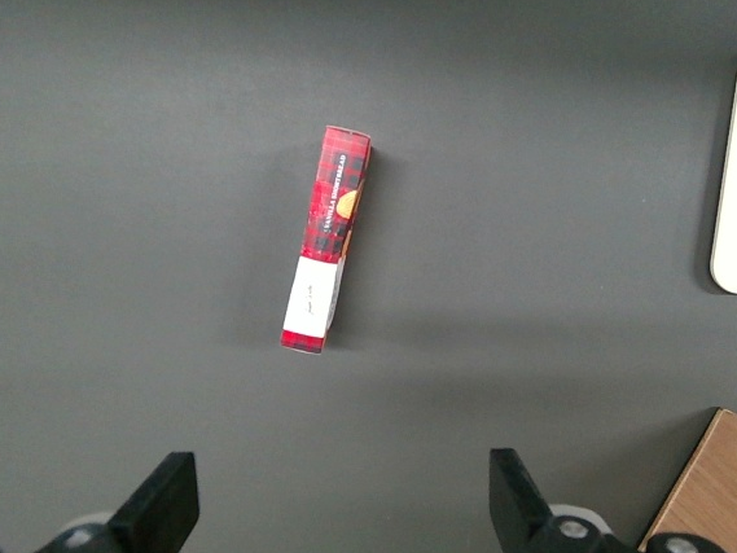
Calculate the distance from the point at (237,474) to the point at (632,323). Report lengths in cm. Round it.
~49cm

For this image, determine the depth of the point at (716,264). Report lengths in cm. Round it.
~55cm

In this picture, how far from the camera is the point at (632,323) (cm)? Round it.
~57cm

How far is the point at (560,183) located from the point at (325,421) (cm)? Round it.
~37cm

